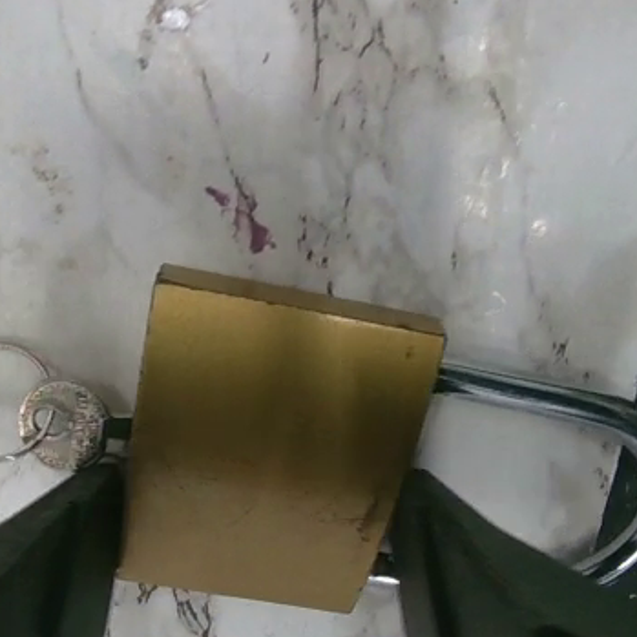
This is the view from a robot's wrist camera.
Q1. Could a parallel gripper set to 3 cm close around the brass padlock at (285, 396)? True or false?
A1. False.

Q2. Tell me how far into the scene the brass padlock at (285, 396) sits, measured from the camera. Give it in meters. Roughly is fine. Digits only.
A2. 0.13

